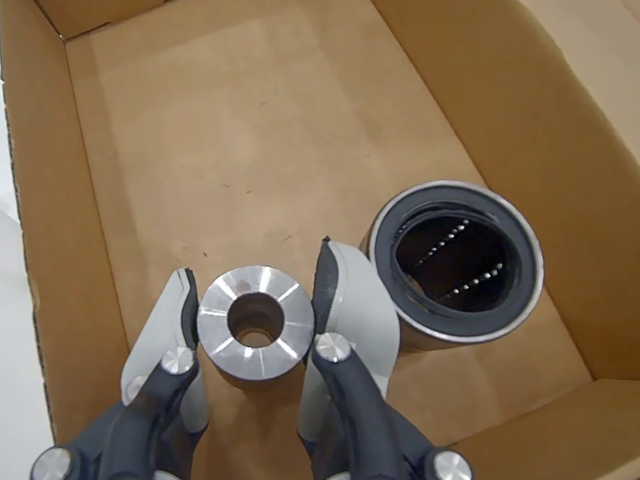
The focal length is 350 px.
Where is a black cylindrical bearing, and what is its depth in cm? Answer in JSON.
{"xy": [456, 256], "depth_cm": 12.3}
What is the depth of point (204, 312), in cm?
11.0
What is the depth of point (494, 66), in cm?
15.2
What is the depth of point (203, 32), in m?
0.22
